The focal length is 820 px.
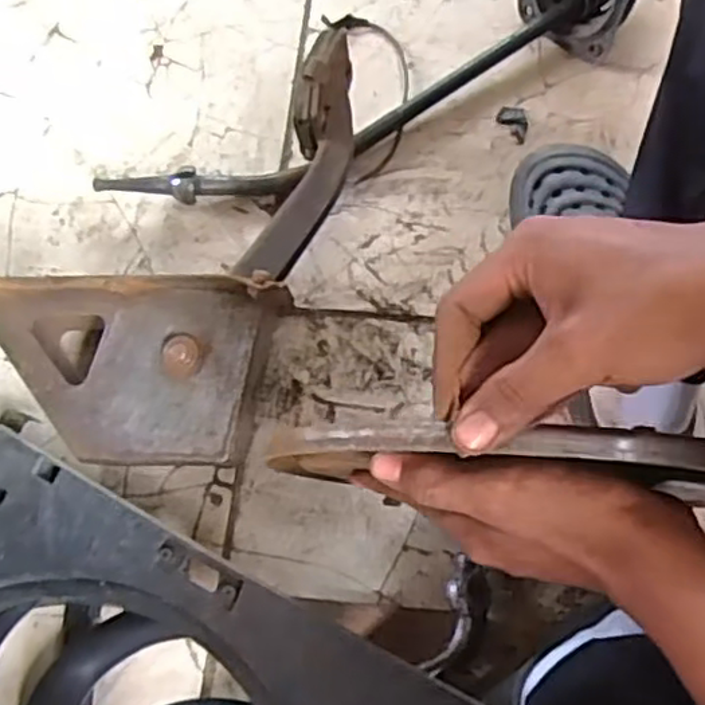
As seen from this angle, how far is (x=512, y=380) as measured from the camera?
1.055ft

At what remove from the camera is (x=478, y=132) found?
0.73 m

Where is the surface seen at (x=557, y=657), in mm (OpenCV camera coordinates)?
(130, 192, 515)

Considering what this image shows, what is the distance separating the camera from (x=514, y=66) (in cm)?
74.6

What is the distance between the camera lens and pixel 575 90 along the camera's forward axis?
740 millimetres

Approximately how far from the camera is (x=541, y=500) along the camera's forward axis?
1.108 ft

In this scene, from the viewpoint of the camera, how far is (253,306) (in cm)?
60.5

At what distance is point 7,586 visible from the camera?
1.849 ft

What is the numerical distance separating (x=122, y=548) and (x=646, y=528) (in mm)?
365

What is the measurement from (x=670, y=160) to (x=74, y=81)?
1.769 feet

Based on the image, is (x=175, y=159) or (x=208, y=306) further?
(x=175, y=159)

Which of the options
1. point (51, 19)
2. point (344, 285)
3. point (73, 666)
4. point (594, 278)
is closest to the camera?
point (594, 278)

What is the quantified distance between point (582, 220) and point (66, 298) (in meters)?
0.41

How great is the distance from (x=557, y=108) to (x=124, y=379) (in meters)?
0.45

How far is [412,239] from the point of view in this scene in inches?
27.57

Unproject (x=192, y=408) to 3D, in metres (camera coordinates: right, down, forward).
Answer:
(-0.116, 0.041, 0.592)

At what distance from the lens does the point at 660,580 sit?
0.31 m

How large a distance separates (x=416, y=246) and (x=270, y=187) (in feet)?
0.45

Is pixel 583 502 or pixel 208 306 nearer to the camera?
pixel 583 502

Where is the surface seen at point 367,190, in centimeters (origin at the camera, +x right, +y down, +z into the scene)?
(1.3, -14.3, 71.6)

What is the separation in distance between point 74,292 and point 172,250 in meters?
0.12

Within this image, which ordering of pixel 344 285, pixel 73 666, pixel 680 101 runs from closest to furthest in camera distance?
1. pixel 680 101
2. pixel 73 666
3. pixel 344 285
